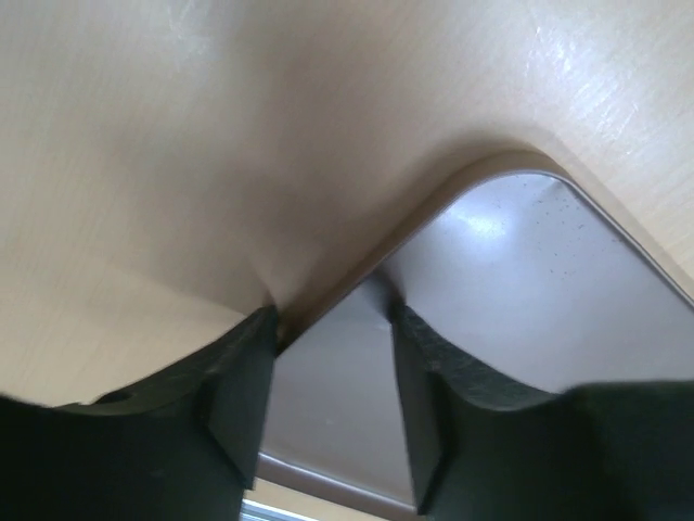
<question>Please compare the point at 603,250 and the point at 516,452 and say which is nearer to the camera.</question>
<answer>the point at 516,452</answer>
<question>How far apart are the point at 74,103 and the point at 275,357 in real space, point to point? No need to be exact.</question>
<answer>79 millimetres</answer>
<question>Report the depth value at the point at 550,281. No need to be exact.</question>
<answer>137 millimetres</answer>
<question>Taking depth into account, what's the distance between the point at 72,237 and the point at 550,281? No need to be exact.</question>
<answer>149 millimetres</answer>
